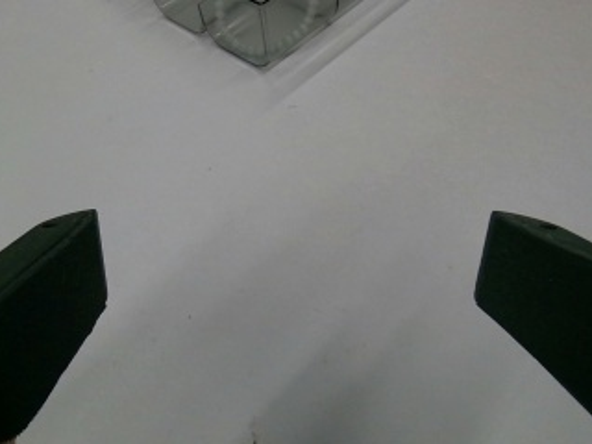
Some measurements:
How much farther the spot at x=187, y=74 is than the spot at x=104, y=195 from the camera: 4.8 centimetres.
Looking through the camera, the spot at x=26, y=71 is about 26.3 centimetres away.
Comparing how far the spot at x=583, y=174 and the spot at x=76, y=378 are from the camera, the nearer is the spot at x=76, y=378.
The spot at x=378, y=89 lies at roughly 23.0 centimetres from the camera.
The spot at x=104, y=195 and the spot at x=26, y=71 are 14.3 centimetres apart.
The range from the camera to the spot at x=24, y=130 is 23.0 centimetres.
